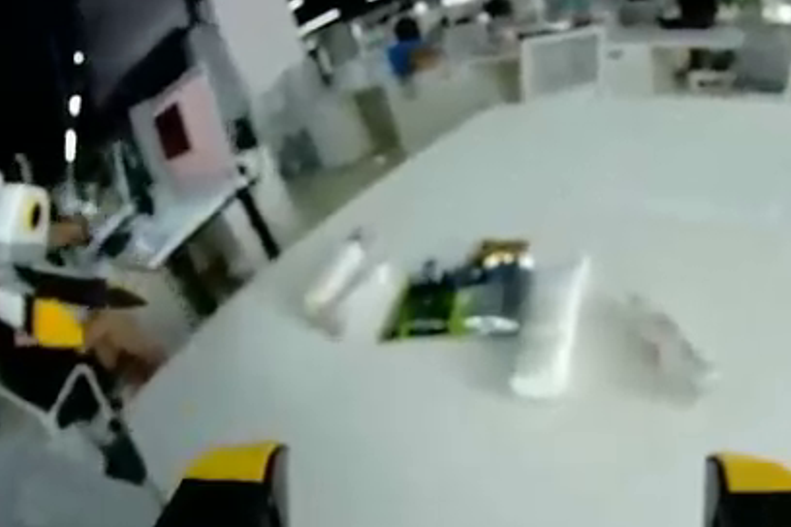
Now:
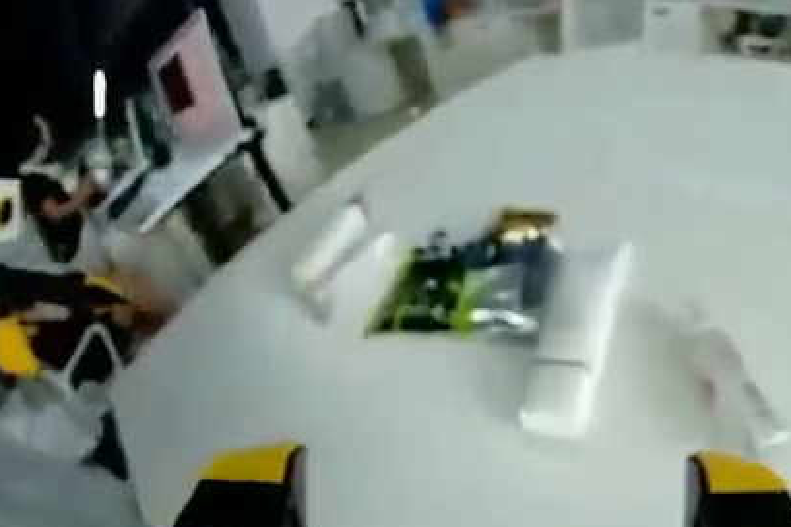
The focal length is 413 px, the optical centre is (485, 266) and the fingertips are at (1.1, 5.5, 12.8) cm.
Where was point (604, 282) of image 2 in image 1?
[569, 288]
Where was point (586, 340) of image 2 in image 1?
[558, 333]
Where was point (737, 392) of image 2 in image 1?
[677, 352]
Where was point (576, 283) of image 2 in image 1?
[547, 291]
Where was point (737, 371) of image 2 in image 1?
[675, 336]
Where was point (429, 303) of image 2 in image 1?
[427, 315]
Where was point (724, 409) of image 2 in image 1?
[666, 366]
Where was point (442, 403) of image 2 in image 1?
[443, 394]
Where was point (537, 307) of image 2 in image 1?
[517, 312]
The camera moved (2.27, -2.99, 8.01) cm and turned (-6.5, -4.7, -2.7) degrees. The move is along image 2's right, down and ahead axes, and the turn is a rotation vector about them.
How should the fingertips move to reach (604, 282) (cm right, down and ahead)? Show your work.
In image 1: (569, 288)
Lens distortion: small
Without the rotation = (569, 288) rotated by (6.5, 4.7, 2.7) degrees = (605, 246)
Disparity in y = 246 - 282 = -36 px
Pixels from centre = 246 - 266 = -20 px
Depth = (focal length * move down - pixels from centre * move ahead) / disparity = (413 * (-2.99) - (-20) * 8.01) / (-36) = (-1234.87 - (-160.2)) / (-36) = -1074.67 / (-36) = 29.9 cm
Right of the camera ≈ 8.9 cm
Down from the camera ≈ 1.2 cm
From the fingertips = (right, down, depth) - fingertips = (8.9, 1.2, 29.9) - (1.1, 5.5, 12.8) = (7.8, -4.3, 17.1) cm
Between the fingers? no
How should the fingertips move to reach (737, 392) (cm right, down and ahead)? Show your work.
In image 1: (677, 352)
Lens distortion: too large to triangulate
Depth by eye ≈ 18.4 cm
Right of the camera ≈ 13.5 cm
Down from the camera ≈ 6.8 cm
From the fingertips = (right, down, depth) - fingertips = (13.5, 6.8, 18.4) - (1.1, 5.5, 12.8) = (12.4, 1.3, 5.6) cm
Between the fingers? no
